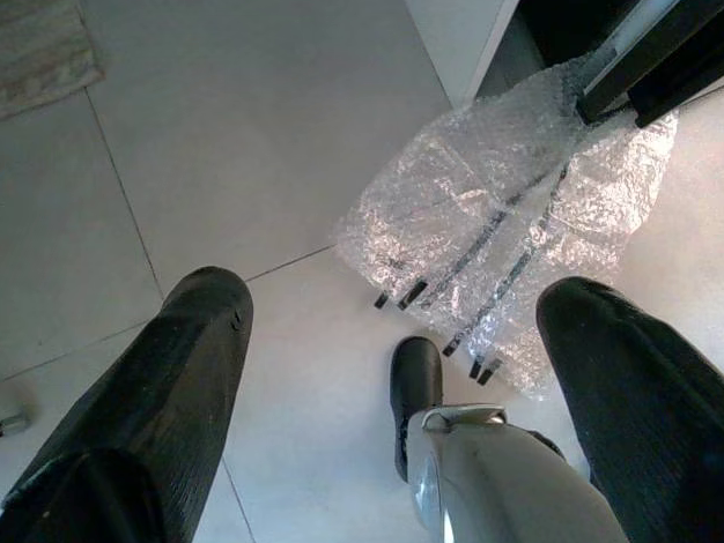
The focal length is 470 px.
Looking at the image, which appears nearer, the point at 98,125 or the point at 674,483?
the point at 674,483

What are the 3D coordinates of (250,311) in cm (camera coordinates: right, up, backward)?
(-2.5, -0.9, -10.4)

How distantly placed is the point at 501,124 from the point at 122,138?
0.567m

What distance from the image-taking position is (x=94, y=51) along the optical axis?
2.396ft

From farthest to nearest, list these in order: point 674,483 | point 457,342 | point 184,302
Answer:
point 457,342, point 184,302, point 674,483

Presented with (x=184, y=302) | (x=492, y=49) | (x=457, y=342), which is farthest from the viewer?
(x=457, y=342)

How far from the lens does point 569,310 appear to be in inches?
3.69

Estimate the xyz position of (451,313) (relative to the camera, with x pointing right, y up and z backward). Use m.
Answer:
(0.121, -0.057, -0.632)

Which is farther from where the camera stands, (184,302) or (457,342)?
(457,342)

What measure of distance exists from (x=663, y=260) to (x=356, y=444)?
49.1 centimetres

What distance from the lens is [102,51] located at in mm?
729

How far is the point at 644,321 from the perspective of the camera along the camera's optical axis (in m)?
0.076

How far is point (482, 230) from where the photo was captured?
0.626 metres

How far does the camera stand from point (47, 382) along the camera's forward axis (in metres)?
0.705

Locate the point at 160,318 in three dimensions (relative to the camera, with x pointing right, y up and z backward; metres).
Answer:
(-0.034, -0.008, -0.078)

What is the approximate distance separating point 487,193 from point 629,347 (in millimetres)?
582

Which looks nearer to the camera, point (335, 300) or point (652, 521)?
point (652, 521)

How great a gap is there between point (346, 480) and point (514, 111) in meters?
0.564

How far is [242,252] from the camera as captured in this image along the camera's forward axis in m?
0.689

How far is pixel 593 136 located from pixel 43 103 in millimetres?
827

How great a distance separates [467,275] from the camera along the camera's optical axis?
0.628 metres

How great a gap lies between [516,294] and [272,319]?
1.119 ft

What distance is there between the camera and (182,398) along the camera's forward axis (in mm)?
66
